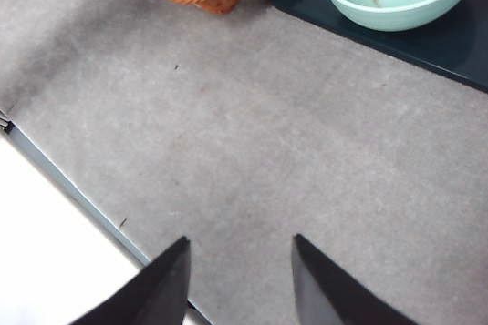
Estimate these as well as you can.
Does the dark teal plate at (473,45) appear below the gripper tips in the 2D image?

No.

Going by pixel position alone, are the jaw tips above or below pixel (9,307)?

The jaw tips appear above pixel (9,307) in the shot.

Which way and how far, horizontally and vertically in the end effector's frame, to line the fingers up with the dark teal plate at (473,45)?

Shift 173 mm to the right and 35 mm up.

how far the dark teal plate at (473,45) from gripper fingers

274 mm from the fingertips.

